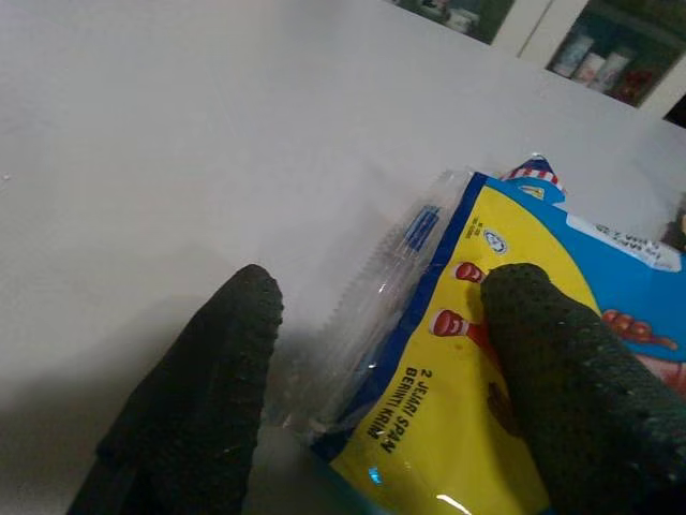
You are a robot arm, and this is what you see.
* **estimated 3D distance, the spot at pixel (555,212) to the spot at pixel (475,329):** 59 mm
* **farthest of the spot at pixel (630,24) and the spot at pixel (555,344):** The spot at pixel (630,24)
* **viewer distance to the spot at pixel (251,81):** 205 mm
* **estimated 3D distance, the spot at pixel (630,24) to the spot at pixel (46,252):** 1032 mm
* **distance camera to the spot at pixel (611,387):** 62 mm
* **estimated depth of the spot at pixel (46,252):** 110 mm
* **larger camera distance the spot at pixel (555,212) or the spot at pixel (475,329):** The spot at pixel (555,212)
